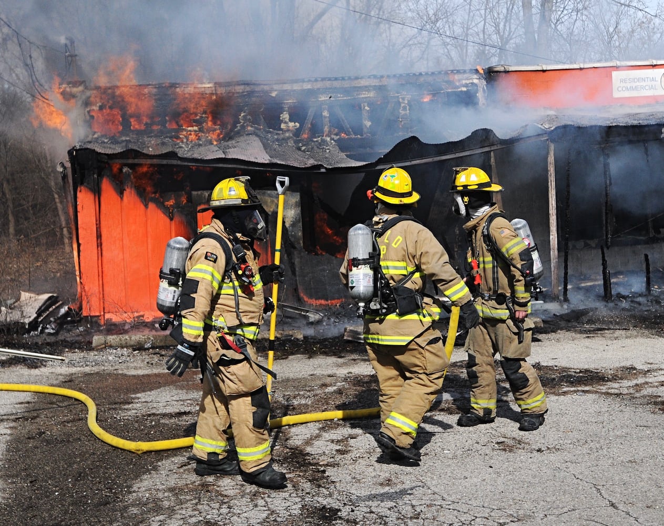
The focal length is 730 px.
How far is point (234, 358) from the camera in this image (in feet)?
15.0

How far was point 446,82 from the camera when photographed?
42.3ft

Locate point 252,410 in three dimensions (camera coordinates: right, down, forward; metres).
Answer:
(-0.50, 0.93, 4.60)

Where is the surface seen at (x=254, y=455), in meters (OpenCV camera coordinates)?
(-0.49, 1.20, 4.54)

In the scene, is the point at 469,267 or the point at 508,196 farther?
the point at 508,196

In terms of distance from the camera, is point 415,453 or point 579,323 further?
point 579,323

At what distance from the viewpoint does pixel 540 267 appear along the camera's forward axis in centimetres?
577

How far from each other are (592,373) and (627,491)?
3407mm

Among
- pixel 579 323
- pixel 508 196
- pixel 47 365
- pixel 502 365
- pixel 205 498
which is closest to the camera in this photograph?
pixel 205 498

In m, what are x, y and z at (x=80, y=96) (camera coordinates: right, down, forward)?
(-4.12, -2.73, 11.91)

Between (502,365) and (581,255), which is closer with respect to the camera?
(502,365)

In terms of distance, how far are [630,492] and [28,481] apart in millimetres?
3805

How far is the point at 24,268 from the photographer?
64.5 feet

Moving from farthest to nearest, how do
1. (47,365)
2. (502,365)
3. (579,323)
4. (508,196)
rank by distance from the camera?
(508,196), (579,323), (47,365), (502,365)

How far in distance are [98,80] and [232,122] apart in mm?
2824

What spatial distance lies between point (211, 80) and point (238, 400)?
430 inches

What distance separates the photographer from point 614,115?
13.1 m

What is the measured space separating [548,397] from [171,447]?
10.9 ft

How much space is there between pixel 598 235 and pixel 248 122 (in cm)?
691

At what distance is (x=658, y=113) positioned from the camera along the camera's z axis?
1213 cm

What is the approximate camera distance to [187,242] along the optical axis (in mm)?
5043

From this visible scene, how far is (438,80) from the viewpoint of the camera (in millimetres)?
12867

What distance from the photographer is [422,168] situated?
39.6 feet
